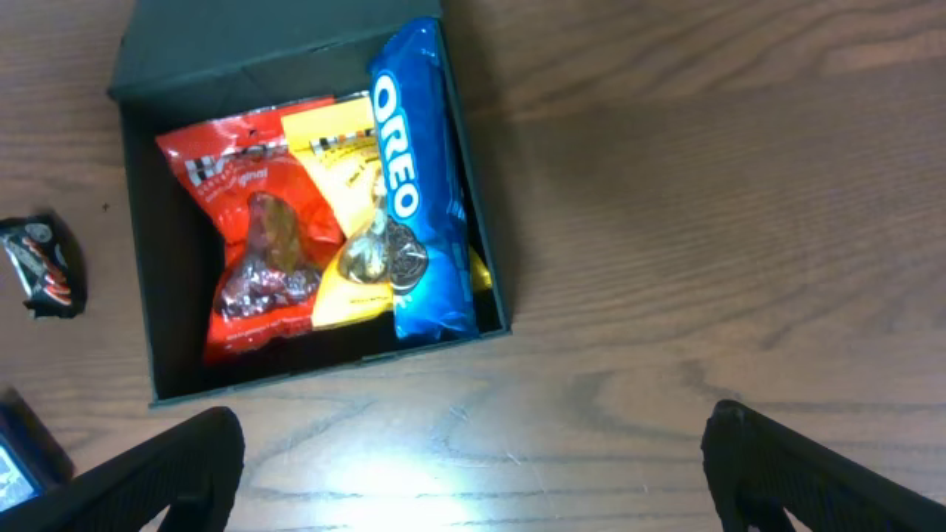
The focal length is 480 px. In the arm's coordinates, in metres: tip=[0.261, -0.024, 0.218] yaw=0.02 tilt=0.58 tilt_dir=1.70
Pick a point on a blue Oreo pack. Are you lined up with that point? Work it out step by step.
Blue Oreo pack: at (435, 311)
Spot straight below the gripper: (494, 367)
Offset right in the image ≈ -0.027 m
Offset up in the image ≈ 0.033 m
Image right, in the arm's axes = (cos(yaw), sin(yaw)) = (cos(0.02), sin(0.02)) = (1.000, 0.020)
Image up, in the arm's axes = (-sin(yaw), cos(yaw)) = (-0.020, 1.000)
Move = offset right × image right + offset up × image up = -0.027 × (1.000, 0.020) + 0.033 × (-0.020, 1.000) = (-0.028, 0.032) m
Target = tip + move = (0.261, -0.024) + (-0.028, 0.032) = (0.233, 0.008) m
Distance to move = √((-0.028)² + 0.032²) = 0.043 m
Lined up (within 0.02 m)? 0.043 ≥ 0.02, so no
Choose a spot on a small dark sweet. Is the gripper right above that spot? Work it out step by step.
Small dark sweet: at (37, 246)
Spot straight below the gripper: (494, 367)
Offset right in the image ≈ -0.320 m
Offset up in the image ≈ 0.080 m
Image right, in the arm's axes = (cos(yaw), sin(yaw)) = (cos(0.02), sin(0.02)) = (1.000, 0.020)
Image up, in the arm's axes = (-sin(yaw), cos(yaw)) = (-0.020, 1.000)
Move = offset right × image right + offset up × image up = -0.320 × (1.000, 0.020) + 0.080 × (-0.020, 1.000) = (-0.322, 0.074) m
Target = tip + move = (0.261, -0.024) + (-0.322, 0.074) = (-0.061, 0.050) m
Distance to move = √((-0.322)² + 0.074²) = 0.330 m
Lined up (within 0.02 m)? 0.330 ≥ 0.02, so no
